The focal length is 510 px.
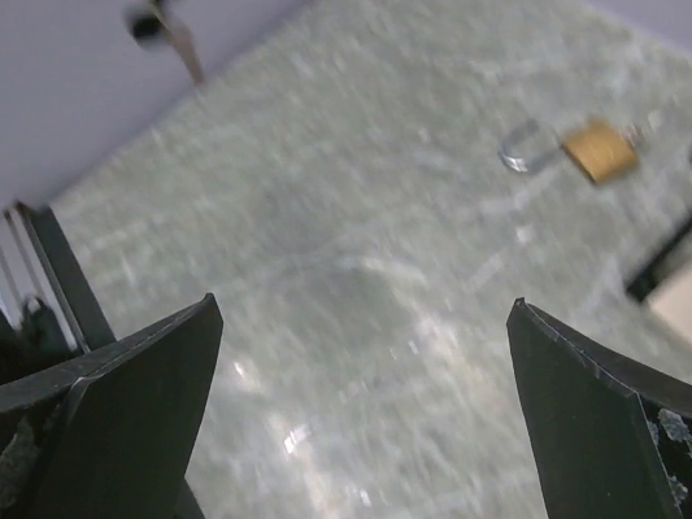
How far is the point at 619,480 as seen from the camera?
7.9 centimetres

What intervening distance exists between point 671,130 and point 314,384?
45.7 centimetres

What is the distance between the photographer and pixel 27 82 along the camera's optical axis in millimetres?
655

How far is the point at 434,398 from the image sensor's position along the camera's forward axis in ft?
1.555

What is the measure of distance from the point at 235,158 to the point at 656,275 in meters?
0.510

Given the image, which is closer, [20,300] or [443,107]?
[443,107]

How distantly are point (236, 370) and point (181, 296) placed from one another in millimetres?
126

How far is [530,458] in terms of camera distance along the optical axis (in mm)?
427

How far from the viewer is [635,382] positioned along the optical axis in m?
0.084

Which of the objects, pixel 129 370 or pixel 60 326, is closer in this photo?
pixel 129 370

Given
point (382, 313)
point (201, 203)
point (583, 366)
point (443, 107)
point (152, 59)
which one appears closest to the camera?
point (583, 366)

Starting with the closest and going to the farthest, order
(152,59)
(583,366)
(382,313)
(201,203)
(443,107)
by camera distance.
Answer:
(583,366) < (382,313) < (443,107) < (201,203) < (152,59)

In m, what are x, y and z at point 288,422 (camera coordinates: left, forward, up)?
(0.055, 0.508, -0.160)

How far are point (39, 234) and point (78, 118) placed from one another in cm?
17.0

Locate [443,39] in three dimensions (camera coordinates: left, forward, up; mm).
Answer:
(-129, 661, 291)

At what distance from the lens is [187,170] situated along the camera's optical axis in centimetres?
69.9

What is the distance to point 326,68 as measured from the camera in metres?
0.703

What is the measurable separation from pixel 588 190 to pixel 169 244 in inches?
19.50

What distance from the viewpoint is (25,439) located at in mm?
72

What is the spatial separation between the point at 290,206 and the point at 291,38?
29.5 cm

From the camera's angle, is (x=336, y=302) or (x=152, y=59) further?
(x=152, y=59)

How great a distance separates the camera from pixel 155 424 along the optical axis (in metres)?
0.112

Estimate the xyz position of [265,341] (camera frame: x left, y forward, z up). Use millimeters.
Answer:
(85, 554, -88)
